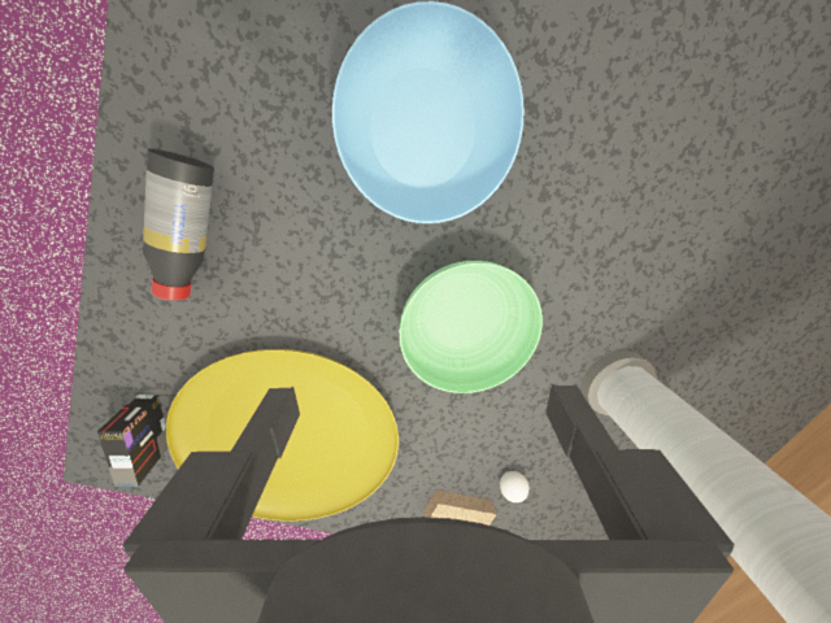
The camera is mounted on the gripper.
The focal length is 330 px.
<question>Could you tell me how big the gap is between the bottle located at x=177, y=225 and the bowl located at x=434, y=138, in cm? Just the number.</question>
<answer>11</answer>
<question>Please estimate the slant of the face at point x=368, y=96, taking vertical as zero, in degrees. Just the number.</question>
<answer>50</answer>
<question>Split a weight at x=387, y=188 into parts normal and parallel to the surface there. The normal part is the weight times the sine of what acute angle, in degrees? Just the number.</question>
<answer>43</answer>
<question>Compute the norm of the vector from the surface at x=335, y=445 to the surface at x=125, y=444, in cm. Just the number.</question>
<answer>22</answer>
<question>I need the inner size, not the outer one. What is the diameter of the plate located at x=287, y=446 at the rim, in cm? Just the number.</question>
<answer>27</answer>
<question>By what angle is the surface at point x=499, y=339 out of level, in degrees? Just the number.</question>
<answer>37</answer>
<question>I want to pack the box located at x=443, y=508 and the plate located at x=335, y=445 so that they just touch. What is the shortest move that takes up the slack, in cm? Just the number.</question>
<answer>9</answer>
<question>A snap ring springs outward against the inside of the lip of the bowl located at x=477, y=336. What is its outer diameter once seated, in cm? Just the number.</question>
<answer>14</answer>
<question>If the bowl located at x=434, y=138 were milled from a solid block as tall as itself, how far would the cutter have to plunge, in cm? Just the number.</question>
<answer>5</answer>
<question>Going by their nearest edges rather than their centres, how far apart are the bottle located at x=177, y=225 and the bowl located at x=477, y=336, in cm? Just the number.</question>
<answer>19</answer>
